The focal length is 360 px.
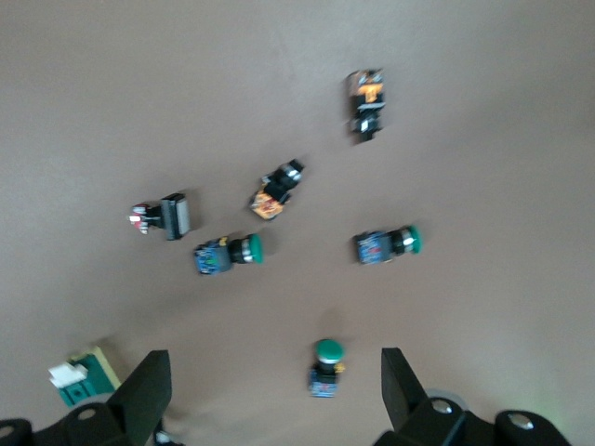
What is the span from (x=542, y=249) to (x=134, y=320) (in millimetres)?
569

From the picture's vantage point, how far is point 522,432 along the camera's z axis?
0.090 m

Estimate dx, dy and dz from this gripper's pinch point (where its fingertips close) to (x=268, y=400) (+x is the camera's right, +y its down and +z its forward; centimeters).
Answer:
(-3.6, 19.9, 36.3)

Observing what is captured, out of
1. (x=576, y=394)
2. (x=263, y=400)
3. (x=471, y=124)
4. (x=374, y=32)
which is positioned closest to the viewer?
(x=374, y=32)

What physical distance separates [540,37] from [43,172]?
0.604 metres

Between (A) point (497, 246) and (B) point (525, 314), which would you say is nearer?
(A) point (497, 246)

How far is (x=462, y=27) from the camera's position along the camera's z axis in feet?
1.352

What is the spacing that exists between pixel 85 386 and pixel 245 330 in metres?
0.207

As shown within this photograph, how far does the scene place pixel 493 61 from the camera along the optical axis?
0.426 meters

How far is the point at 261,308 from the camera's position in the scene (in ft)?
1.587

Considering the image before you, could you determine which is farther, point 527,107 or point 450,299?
point 450,299

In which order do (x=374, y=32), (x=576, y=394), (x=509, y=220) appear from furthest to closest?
(x=576, y=394) → (x=509, y=220) → (x=374, y=32)

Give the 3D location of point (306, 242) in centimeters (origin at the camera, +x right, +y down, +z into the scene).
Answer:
(0.9, 2.3, 46.4)

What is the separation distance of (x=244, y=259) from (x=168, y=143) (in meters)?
0.161

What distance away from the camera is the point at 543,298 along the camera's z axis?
1.729 feet

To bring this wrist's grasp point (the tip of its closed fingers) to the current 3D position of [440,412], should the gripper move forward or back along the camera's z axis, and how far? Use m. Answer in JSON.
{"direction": "back", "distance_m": 0.063}

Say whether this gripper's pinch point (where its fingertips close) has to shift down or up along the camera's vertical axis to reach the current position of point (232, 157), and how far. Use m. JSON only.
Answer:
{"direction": "up", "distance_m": 0.139}

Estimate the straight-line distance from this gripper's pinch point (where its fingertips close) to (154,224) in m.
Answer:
0.305

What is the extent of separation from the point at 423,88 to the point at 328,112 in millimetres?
118

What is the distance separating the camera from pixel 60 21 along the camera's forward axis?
1.217 ft

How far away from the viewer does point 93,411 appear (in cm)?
10.5

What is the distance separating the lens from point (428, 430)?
9.4 centimetres

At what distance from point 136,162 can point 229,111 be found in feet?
0.405

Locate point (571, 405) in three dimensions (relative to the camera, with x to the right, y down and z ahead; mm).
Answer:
(448, 299, 589)

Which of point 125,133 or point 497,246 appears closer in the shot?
point 125,133

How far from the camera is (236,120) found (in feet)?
1.361

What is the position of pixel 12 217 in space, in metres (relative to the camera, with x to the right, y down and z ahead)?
(-0.338, -0.008, 0.419)
